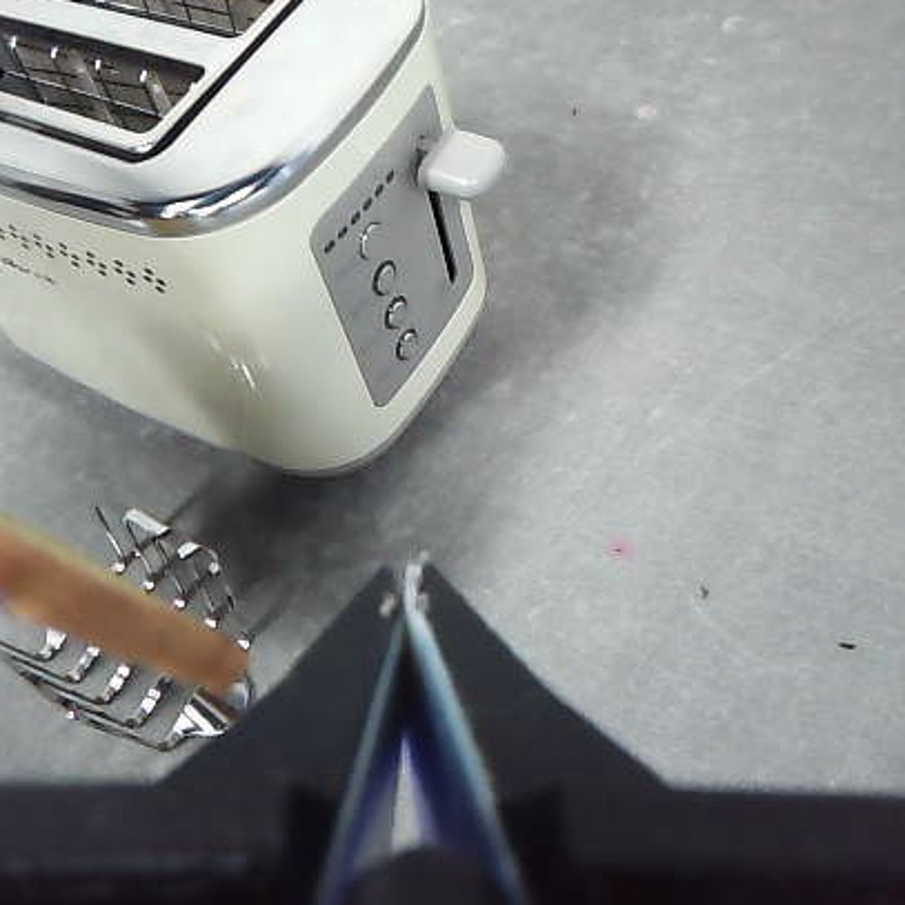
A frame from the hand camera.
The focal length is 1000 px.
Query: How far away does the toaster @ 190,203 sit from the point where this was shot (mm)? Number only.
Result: 315
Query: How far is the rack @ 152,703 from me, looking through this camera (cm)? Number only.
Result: 41.1
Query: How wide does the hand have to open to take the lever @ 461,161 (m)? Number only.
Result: 0.028
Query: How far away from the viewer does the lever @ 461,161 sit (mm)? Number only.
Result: 364
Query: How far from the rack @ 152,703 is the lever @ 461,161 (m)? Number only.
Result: 0.250
